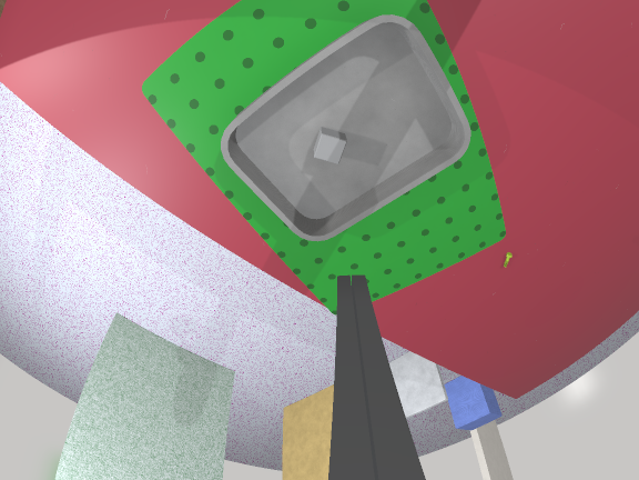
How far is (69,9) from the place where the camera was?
19.5 cm

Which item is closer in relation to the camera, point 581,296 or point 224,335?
point 581,296

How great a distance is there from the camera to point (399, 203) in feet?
1.23

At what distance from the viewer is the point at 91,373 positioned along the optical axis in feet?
3.66

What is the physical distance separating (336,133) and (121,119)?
0.26m

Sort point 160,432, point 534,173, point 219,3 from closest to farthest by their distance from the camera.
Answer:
point 219,3, point 534,173, point 160,432

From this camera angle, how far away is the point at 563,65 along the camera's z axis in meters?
0.25

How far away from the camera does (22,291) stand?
137.7cm

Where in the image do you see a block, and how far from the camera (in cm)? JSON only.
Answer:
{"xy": [330, 145], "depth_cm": 29.6}

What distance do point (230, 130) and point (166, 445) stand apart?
1.59 metres

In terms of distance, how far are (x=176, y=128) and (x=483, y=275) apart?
0.50m

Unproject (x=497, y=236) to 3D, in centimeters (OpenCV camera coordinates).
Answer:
(27.2, -0.5, 41.0)

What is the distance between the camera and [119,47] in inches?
9.41

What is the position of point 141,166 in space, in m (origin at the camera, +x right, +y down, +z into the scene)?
(-0.224, -0.091, 0.330)

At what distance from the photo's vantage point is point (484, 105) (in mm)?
294

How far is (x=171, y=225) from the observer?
110.2cm

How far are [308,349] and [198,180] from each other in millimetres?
1446

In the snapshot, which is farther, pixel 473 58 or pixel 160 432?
pixel 160 432

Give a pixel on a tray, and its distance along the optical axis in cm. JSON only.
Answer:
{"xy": [361, 103], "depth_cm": 29.5}
